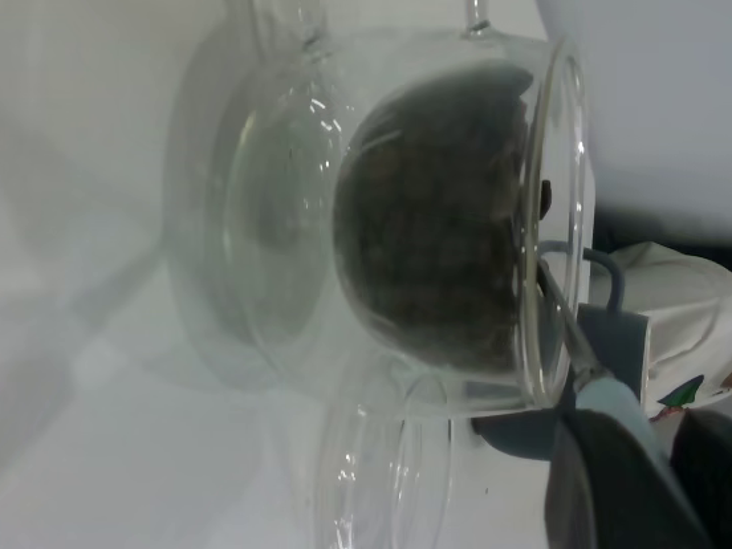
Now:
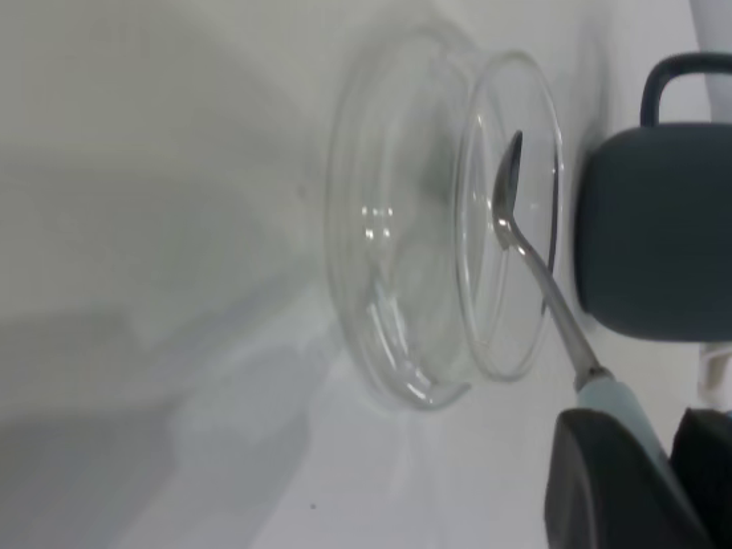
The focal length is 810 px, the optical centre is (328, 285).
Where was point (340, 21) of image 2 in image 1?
[316, 392]
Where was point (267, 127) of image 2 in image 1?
[280, 485]
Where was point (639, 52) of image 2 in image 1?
hidden
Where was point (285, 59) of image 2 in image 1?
[289, 439]
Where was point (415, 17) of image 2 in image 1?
[357, 349]
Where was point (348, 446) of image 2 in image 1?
out of view
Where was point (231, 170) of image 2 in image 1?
[263, 523]
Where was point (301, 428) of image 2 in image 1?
out of view
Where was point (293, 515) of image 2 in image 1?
out of view
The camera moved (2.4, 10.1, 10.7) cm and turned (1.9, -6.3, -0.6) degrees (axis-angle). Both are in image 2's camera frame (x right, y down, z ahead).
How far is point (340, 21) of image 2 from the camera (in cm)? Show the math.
Match in image 1: (316, 392)
Lens distortion: small
Corrected for the turn = (316, 392) rotated by (-1.9, 6.3, 0.6) degrees = (404, 420)
Disparity in y = 420 - 21 = 399 px
Pixels from centre = 420 - 285 = 135 px
Depth = (focal length * move down - pixels from centre * move ahead) / disparity = (810 * 10.1 - 135 * 10.7) / 399 = (8181 - 1444.5) / 399 = 6736.5 / 399 = 16.9 cm
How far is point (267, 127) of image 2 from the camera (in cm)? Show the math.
Match in image 1: (280, 485)
Lens distortion: small
Corrected for the turn = (280, 485) rotated by (-1.9, 6.3, 0.6) degrees = (367, 514)
Disparity in y = 514 - 127 = 387 px
Pixels from centre = 514 - 285 = 229 px
Depth = (focal length * move down - pixels from centre * move ahead) / disparity = (810 * 10.1 - 229 * 10.7) / 387 = (8181 - 2450.3) / 387 = 5730.7 / 387 = 14.8 cm
